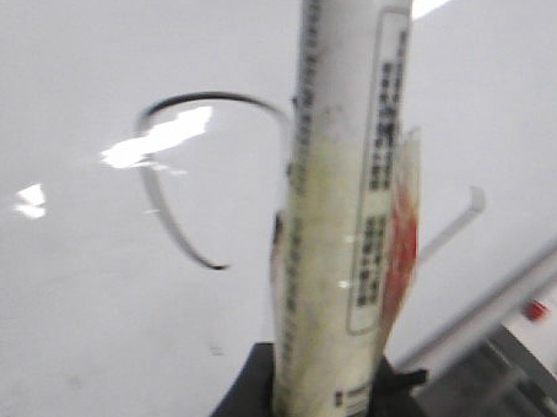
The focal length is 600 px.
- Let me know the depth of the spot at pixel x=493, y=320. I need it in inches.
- 13.1 inches.
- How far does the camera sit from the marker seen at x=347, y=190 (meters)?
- 0.073 meters.
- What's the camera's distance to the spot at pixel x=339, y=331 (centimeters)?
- 7.6 centimeters.
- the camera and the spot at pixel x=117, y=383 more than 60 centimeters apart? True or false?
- False.
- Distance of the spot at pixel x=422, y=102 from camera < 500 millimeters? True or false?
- True.
